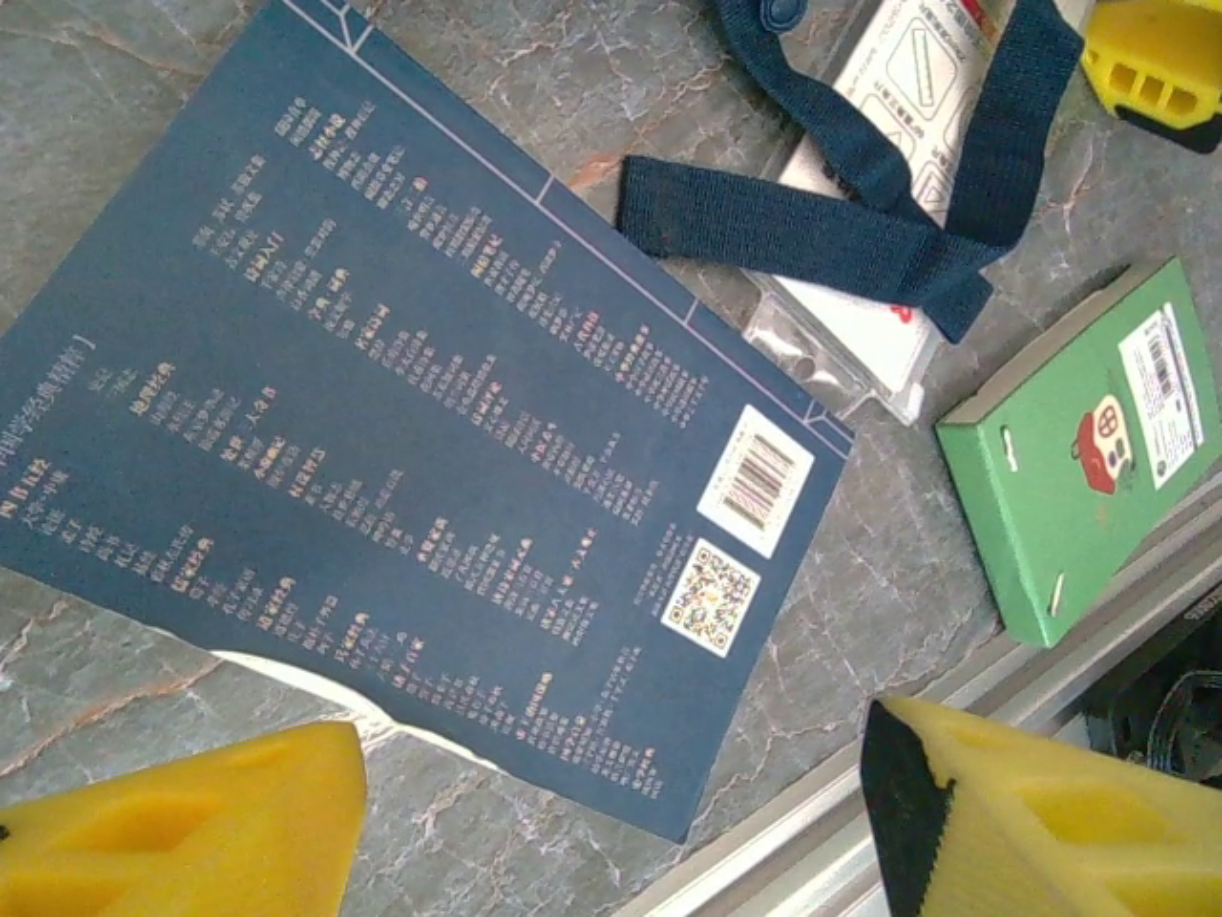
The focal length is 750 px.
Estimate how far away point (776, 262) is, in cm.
21.2
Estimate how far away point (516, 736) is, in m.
0.17
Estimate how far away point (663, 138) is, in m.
0.20
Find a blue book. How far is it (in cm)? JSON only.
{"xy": [358, 415], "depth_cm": 15.7}
